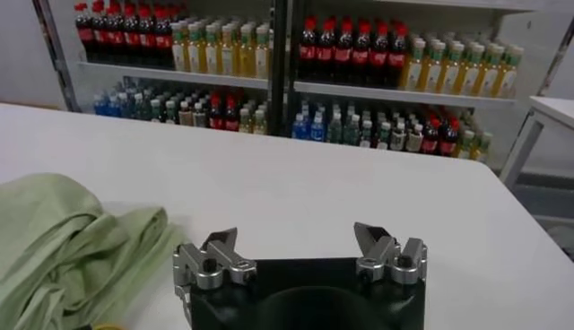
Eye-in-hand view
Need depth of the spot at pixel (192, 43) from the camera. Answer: 1245mm.
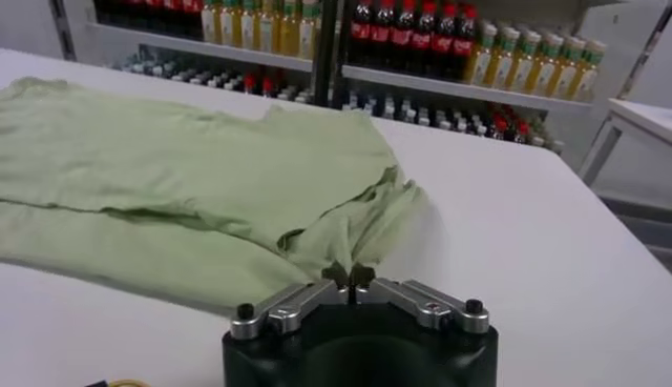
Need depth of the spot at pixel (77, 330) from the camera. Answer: 212mm.
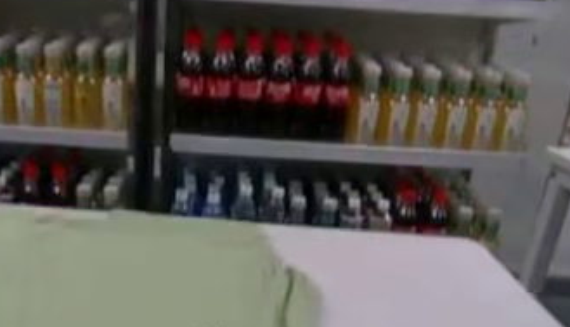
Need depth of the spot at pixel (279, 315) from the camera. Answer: 513mm.
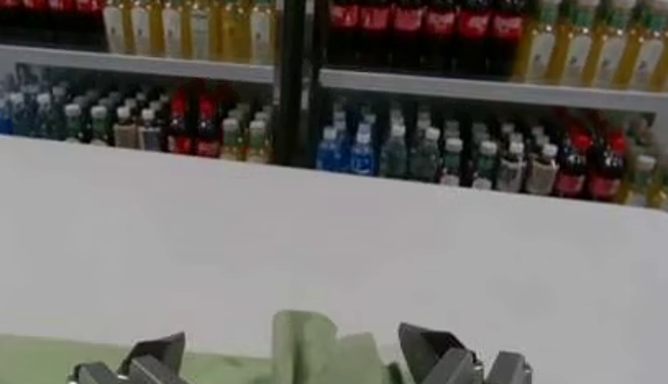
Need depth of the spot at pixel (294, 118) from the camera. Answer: 1254mm.
